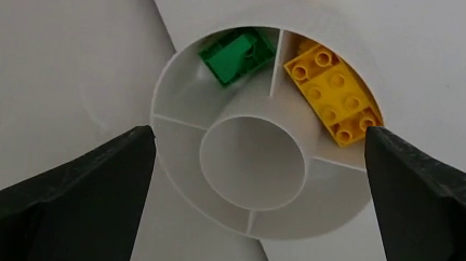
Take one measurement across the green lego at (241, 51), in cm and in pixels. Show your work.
Actual span ≈ 4.2 cm
Endpoints: (212, 73), (263, 35)
Span in the image = √((263 − 212)² + (73 − 35)²) = 64 px
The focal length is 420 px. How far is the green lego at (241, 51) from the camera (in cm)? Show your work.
Distance from the camera = focal length × actual span / span in the image = 420 × 4.2 / 64 = 27.6 cm
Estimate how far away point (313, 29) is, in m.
0.24
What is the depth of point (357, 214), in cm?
25.8
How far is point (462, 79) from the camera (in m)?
0.31
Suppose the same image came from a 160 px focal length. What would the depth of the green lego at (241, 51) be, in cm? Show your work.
Distance from the camera = focal length × actual span / span in the image = 160 × 4.2 / 64 = 10.5 cm
